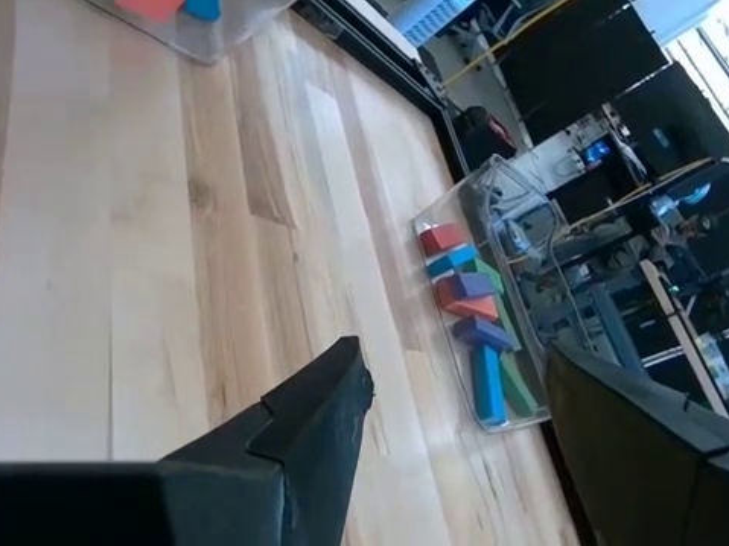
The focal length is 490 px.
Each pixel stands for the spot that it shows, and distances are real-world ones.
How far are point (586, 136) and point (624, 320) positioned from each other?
1.826 meters

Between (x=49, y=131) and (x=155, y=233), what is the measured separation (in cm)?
6.6

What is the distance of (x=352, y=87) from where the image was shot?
556 millimetres

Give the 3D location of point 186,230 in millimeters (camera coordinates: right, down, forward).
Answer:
(-99, -24, 288)

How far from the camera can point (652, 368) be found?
3069mm

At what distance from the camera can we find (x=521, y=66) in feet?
15.286

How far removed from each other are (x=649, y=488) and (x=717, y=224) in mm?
4349

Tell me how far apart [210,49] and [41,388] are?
0.884ft

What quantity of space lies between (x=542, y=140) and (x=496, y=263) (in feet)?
14.034

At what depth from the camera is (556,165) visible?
13.831ft

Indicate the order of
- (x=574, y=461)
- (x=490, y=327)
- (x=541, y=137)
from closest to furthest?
1. (x=574, y=461)
2. (x=490, y=327)
3. (x=541, y=137)

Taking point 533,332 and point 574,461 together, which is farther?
point 533,332

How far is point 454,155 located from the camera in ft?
2.248

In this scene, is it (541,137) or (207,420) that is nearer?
(207,420)

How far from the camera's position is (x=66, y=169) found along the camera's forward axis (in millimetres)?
249

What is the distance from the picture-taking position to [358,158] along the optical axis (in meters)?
0.491

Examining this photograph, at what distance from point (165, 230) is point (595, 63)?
192.90 inches

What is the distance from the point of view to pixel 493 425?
437mm

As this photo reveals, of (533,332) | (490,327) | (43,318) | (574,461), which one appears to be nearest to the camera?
(574,461)

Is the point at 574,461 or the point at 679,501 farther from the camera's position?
the point at 574,461

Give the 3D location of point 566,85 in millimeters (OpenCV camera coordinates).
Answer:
(1872, -1733, 4374)

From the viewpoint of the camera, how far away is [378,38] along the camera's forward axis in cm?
64.6

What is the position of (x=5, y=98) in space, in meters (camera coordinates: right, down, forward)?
(-0.164, -0.080, 0.243)
